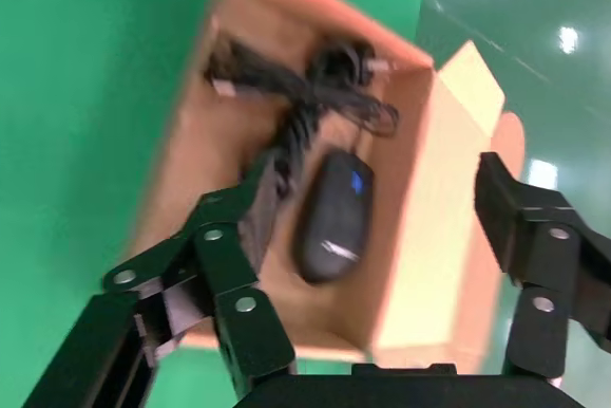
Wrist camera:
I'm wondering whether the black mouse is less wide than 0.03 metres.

Nope

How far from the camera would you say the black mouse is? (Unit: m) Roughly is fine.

0.36 metres

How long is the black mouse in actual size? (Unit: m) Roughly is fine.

0.11 metres

